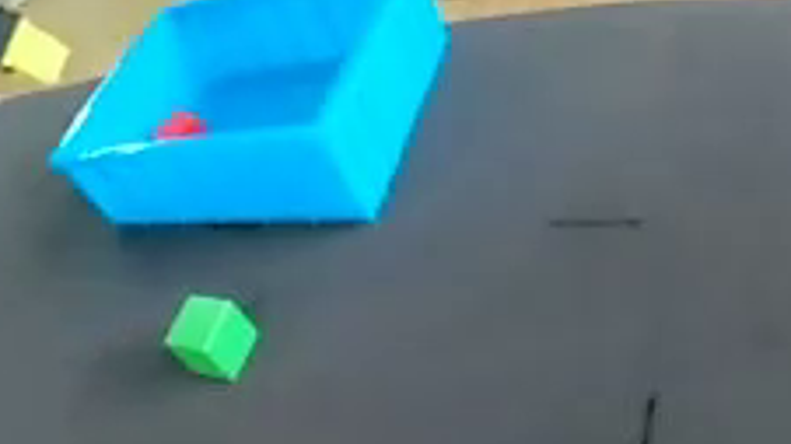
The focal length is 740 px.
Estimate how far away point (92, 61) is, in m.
2.636
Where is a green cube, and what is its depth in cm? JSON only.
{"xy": [211, 337], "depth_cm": 35.5}
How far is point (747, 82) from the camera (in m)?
0.366
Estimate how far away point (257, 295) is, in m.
0.405
